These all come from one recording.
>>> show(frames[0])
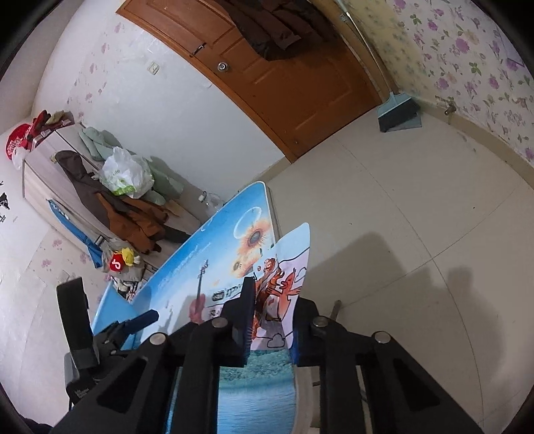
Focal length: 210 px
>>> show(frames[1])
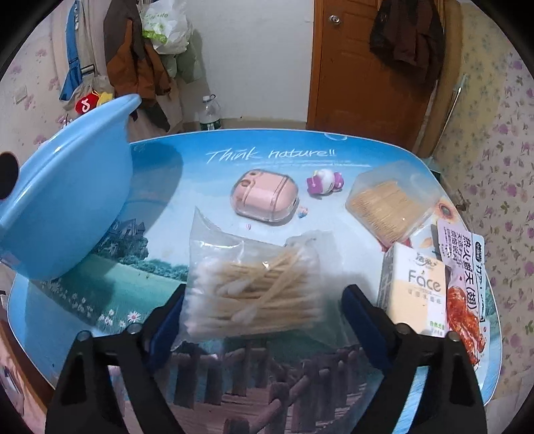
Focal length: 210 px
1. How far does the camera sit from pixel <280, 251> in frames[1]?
approx. 0.12 m
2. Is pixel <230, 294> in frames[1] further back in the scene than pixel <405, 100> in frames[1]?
no
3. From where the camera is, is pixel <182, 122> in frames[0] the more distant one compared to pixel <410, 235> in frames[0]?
yes
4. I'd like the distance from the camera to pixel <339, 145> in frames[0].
approx. 1.25 m
